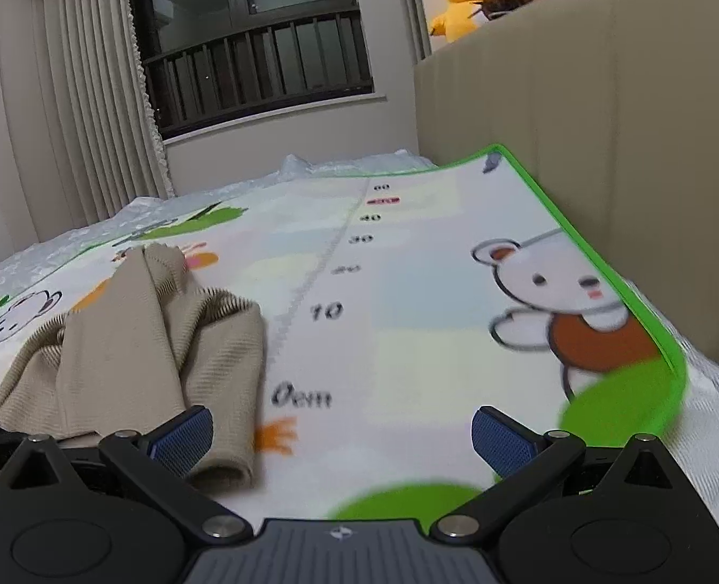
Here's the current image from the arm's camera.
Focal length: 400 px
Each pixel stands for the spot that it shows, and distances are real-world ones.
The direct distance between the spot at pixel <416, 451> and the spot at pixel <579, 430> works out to 0.09m.
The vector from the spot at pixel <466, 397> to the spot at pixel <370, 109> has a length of 2.06m.
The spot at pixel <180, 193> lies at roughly 2.13m from the camera.
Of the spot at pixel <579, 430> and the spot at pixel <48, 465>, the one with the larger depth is the spot at pixel <579, 430>.
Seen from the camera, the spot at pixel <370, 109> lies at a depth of 2.00m.
